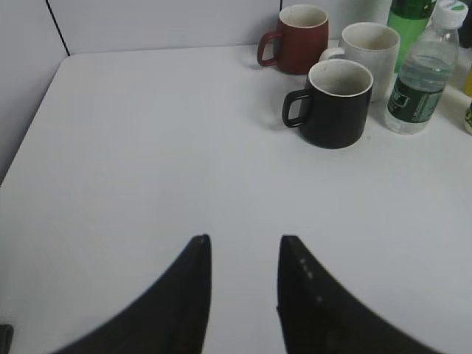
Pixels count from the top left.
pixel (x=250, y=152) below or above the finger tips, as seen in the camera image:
Above
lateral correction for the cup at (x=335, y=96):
Right
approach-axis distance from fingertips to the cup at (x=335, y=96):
33.7 cm
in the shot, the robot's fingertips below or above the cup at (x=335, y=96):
Below
